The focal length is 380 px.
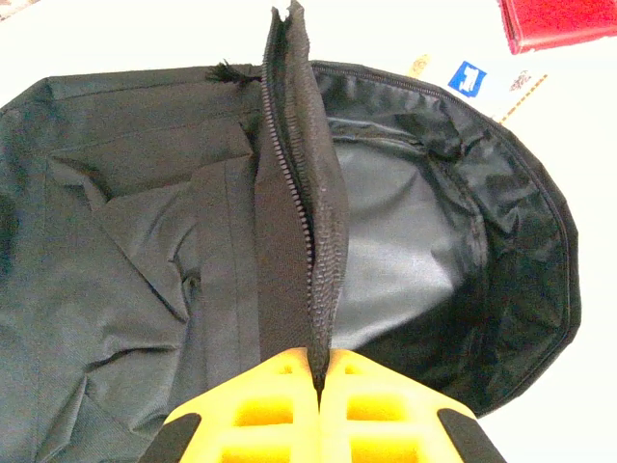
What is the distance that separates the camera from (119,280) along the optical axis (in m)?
0.309

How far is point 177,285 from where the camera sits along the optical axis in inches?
11.95

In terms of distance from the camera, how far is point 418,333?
12.24 inches

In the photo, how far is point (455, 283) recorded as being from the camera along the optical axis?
1.047 feet

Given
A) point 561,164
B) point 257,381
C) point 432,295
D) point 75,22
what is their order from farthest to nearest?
point 75,22
point 561,164
point 432,295
point 257,381

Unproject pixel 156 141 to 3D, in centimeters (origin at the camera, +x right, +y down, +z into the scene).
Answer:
(-12.9, -7.5, 31.1)

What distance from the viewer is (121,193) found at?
31.2cm

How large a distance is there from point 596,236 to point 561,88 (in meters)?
0.152

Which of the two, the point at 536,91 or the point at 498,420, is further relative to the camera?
the point at 536,91

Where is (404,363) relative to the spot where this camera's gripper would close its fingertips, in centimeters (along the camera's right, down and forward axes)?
(7.4, 7.3, 21.3)

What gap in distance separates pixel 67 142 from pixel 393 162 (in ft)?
0.910

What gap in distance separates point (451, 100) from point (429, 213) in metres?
0.098

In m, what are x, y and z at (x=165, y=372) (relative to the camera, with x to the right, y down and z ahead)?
(-0.115, 0.110, 0.292)

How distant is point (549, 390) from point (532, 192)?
0.196 meters

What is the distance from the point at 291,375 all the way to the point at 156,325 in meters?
0.257

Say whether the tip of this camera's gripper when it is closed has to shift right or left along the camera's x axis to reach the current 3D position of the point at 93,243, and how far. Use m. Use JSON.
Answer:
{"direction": "left", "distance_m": 0.185}

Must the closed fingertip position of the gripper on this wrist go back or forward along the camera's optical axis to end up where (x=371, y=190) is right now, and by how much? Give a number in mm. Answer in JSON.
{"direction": "forward", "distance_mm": 239}

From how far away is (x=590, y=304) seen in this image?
13.48 inches

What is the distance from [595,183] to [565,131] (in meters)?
0.058

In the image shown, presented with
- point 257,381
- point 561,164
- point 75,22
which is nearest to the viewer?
point 257,381

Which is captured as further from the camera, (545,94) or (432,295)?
(545,94)

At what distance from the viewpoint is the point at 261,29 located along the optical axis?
1.299ft

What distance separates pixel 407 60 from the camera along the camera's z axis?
1.258 feet

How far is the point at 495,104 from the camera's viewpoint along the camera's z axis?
0.373m

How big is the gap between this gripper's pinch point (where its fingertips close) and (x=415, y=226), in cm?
25.4

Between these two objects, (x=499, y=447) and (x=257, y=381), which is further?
(x=499, y=447)

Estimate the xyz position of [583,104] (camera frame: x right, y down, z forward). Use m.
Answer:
(0.270, -0.127, 0.369)
